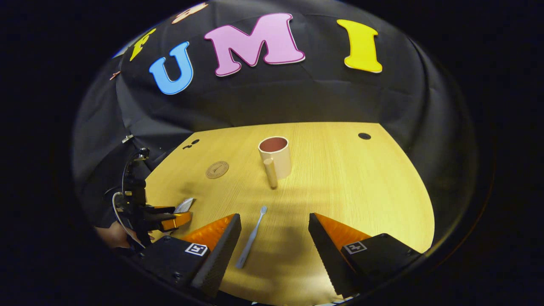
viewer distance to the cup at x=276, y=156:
12.5 inches
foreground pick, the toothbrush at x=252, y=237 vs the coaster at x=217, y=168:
the toothbrush
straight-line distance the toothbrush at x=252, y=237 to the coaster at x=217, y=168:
12.2 inches
